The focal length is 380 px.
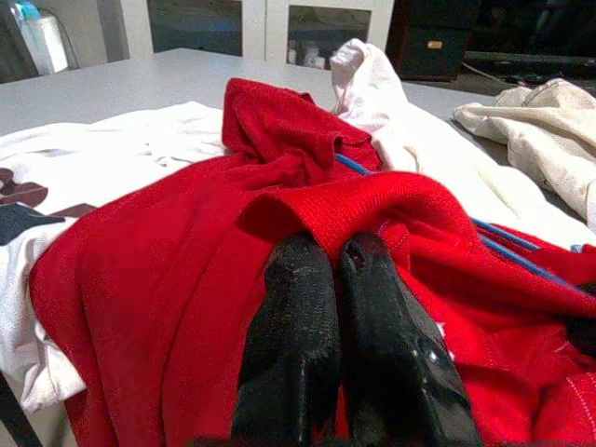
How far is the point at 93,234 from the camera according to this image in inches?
9.04

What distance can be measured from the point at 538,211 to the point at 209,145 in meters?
0.317

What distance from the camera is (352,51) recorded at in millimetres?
426

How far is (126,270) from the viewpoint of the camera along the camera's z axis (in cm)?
20.6

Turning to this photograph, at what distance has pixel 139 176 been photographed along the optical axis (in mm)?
341

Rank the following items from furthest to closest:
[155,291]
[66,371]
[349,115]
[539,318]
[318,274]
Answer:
[349,115], [66,371], [155,291], [539,318], [318,274]

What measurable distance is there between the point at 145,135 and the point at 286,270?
1.344 ft

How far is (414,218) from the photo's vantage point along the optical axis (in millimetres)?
117

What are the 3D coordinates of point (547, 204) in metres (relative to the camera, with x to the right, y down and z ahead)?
(0.209, -0.012, 0.325)

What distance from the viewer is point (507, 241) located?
0.244m

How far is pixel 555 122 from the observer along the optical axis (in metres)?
0.445

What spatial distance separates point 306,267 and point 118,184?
310mm

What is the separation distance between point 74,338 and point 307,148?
0.659ft

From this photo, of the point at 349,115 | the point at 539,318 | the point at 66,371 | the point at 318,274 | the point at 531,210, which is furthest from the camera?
the point at 349,115

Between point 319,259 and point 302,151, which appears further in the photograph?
point 302,151

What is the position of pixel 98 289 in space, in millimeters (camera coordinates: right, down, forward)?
(-118, 40, 207)

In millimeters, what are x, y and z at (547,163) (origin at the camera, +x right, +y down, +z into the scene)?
(239, -54, 371)

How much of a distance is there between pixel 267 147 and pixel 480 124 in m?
0.327

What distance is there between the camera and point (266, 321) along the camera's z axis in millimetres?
64

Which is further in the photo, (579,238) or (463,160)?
(463,160)

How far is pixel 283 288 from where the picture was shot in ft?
0.222

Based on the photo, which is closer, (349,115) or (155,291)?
(155,291)

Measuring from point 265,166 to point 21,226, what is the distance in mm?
163
